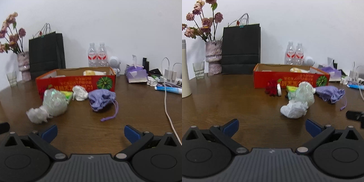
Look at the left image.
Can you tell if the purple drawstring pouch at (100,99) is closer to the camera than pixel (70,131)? No.
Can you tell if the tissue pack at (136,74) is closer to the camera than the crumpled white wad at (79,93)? No.
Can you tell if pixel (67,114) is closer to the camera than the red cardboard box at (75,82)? Yes.
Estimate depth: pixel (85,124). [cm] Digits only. 23.0
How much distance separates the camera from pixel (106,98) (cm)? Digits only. 25.3
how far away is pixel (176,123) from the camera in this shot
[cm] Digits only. 19.3
